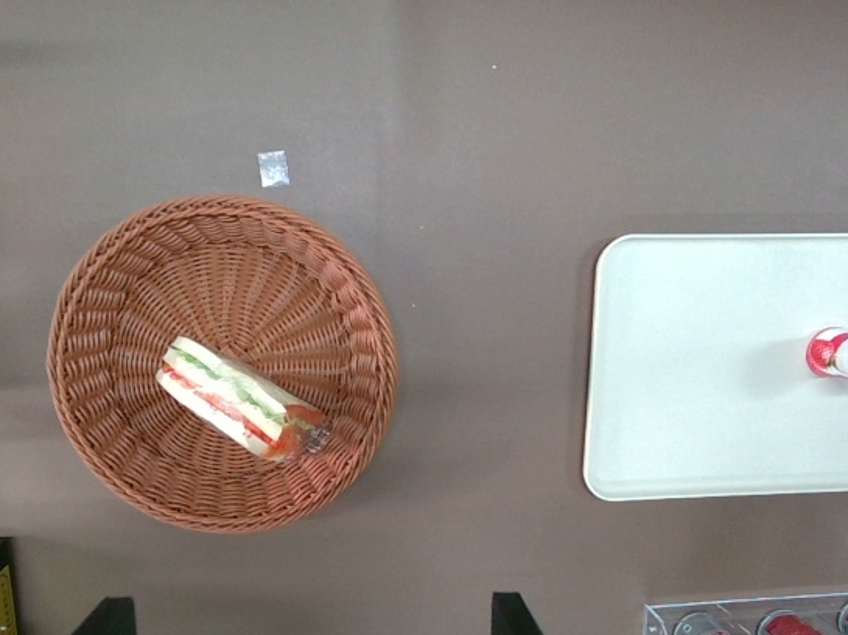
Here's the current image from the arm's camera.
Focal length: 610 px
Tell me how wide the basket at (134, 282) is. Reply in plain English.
From the image, the width of the basket at (134, 282) is estimated at 11.7 inches.
